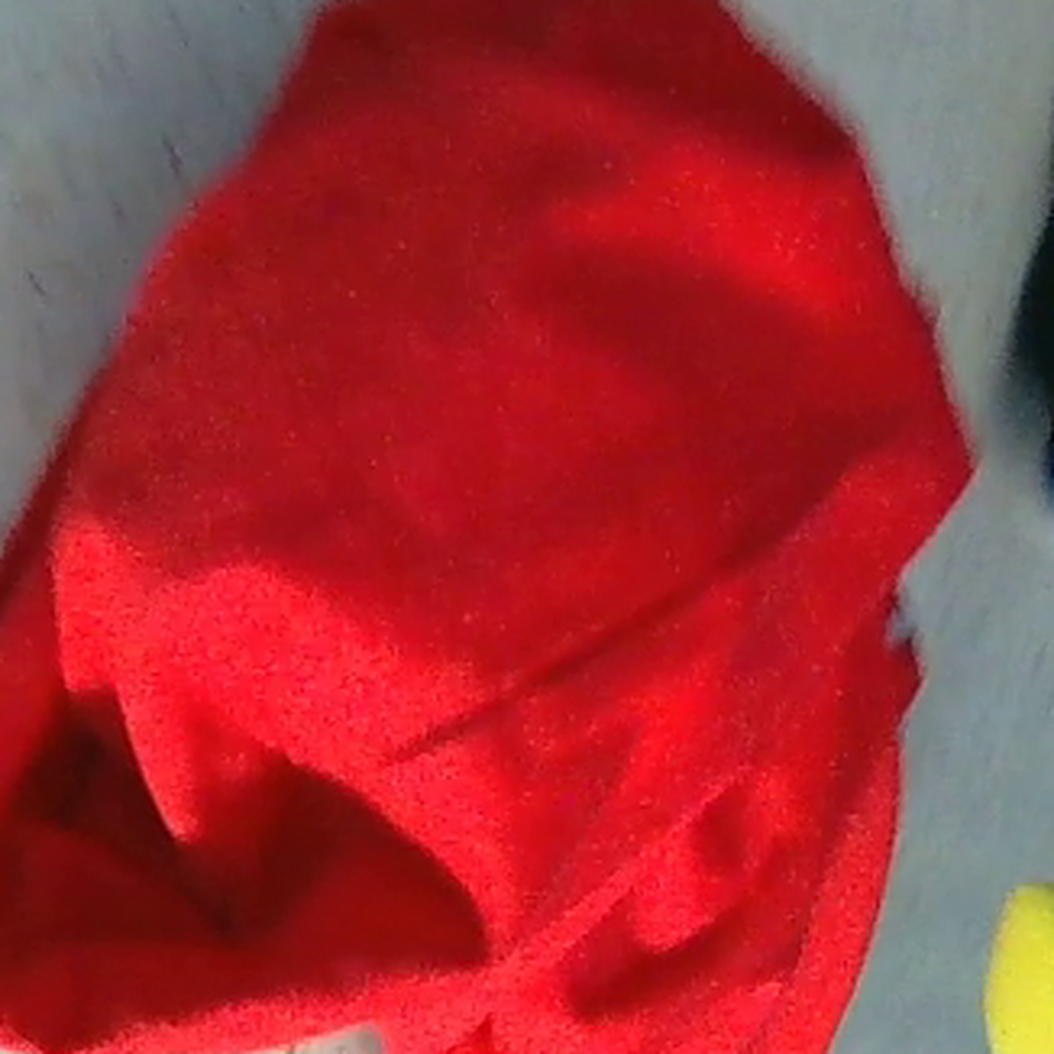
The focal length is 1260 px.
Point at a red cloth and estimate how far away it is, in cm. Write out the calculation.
Pixel: (425, 677)
Edges: (287, 1038), (797, 90)
Apparent span = sqrt((797 - 287)^2 + (1038 - 90)^2) = 1076 px
Physical span: about 16.1 cm
Distance = focal length * physical span / apparent span = 1260 * 16.1 / 1076 = 18.9 cm
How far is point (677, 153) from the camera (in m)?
0.179
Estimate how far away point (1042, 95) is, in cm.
42.0
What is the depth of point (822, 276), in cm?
18.6
